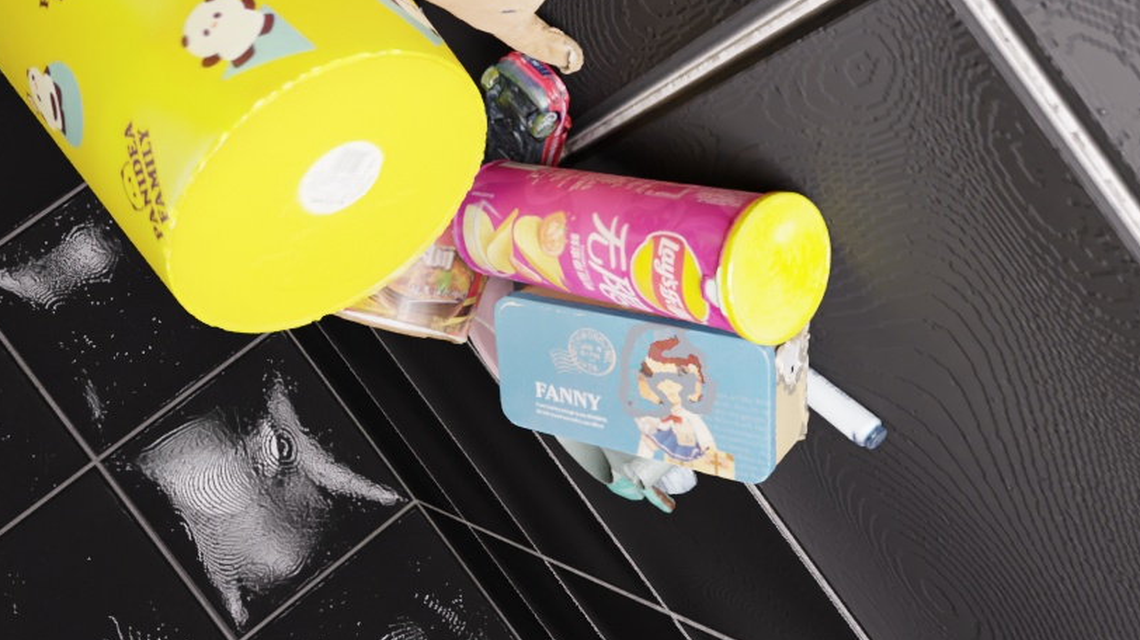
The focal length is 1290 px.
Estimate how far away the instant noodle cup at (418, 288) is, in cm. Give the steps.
Endpoints: (339, 317), (450, 233)
Physical size ≈ 10.6 cm
Apparent size = sqrt((450 - 339)^2 + (317 - 233)^2) = 139 px
Distance from the camera = focal length * physical size / apparent size = 1290 * 10.6 / 139 = 98.4 cm
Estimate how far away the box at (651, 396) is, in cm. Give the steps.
Endpoints: (498, 364), (808, 412)
Physical size ≈ 17.6 cm
Apparent size = sqrt((808 - 498)^2 + (412 - 364)^2) = 314 px
Distance from the camera = focal length * physical size / apparent size = 1290 * 17.6 / 314 = 72.3 cm
